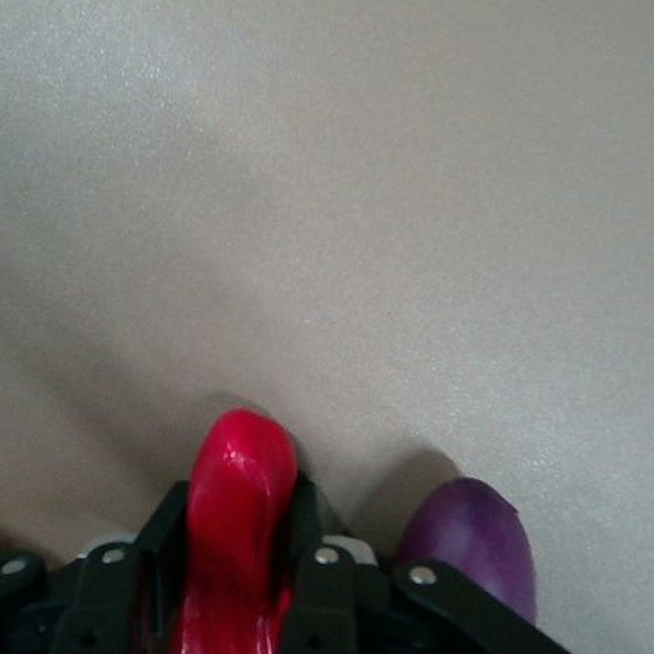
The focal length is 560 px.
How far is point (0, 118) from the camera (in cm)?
14.5
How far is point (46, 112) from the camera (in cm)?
14.5
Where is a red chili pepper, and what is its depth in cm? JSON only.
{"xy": [244, 474], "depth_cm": 13.0}
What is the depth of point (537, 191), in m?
0.150
